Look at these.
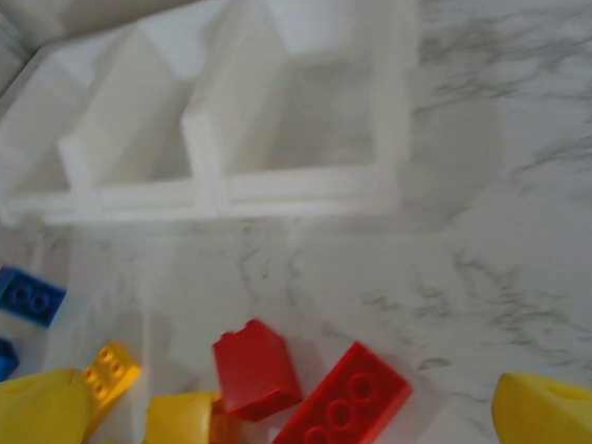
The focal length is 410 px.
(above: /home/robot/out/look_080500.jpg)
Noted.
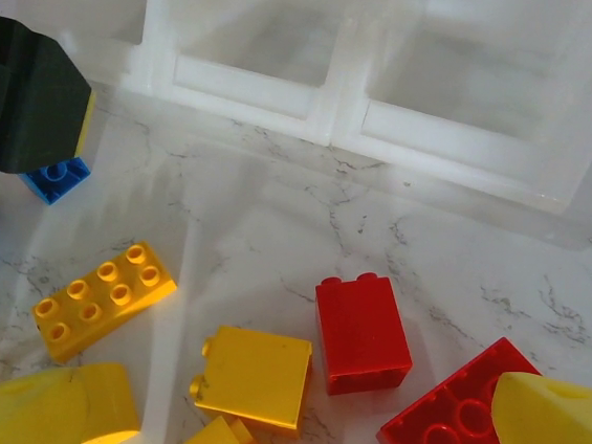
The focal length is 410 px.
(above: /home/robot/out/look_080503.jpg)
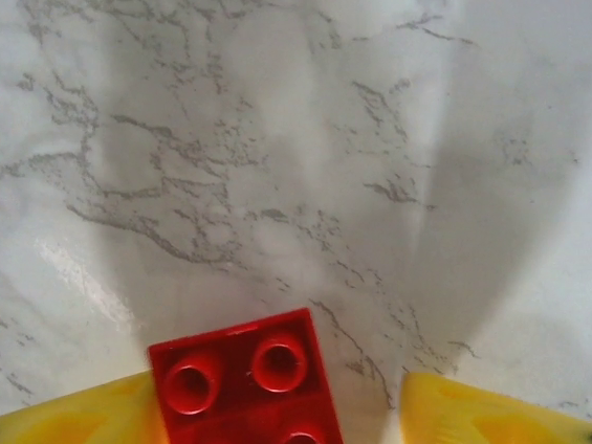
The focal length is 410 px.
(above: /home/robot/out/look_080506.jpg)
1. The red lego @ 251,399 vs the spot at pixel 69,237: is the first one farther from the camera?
No
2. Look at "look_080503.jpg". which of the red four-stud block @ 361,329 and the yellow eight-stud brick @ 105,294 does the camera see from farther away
That would be the yellow eight-stud brick.
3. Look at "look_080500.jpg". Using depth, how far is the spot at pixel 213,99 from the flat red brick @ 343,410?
Looks like 0.193 metres.
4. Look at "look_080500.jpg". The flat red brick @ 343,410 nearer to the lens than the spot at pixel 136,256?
Yes
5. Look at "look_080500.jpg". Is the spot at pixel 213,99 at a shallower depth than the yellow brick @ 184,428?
No
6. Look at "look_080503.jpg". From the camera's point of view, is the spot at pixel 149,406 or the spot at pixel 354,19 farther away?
The farther one is the spot at pixel 354,19.
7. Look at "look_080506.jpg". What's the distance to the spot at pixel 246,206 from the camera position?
Depth: 0.095 metres.
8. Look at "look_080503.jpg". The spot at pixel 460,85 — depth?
0.292 metres from the camera.
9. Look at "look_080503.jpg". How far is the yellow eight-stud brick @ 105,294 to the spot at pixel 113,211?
0.062 metres
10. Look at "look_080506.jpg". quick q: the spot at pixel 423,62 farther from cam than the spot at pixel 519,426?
Yes
